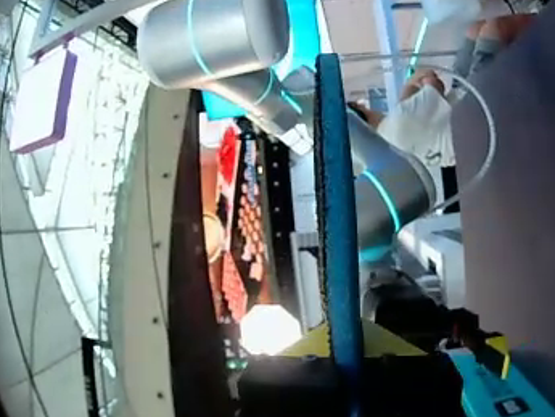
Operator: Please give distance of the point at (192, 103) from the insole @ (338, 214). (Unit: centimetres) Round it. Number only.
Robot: 673
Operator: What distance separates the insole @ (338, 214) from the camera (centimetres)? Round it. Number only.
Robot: 8
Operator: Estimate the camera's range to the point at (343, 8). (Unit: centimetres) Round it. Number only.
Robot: 321
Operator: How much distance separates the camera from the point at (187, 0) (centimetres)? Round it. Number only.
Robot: 33
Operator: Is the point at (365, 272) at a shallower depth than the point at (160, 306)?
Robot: Yes.
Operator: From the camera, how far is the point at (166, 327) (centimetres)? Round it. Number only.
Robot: 559
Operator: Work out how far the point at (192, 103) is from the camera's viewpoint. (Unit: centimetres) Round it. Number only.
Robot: 628
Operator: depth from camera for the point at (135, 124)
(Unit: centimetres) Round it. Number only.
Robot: 562
